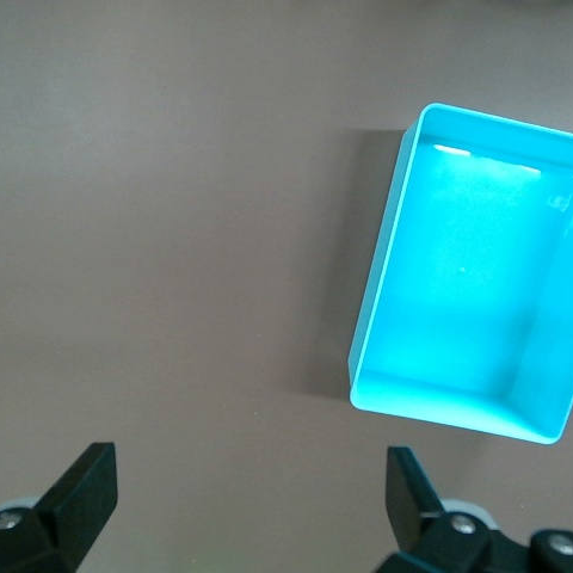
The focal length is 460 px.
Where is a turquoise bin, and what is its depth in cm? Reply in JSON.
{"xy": [512, 215], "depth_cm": 56.0}
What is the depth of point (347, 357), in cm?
59.3
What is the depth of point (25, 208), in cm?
55.4
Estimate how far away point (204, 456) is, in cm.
61.7
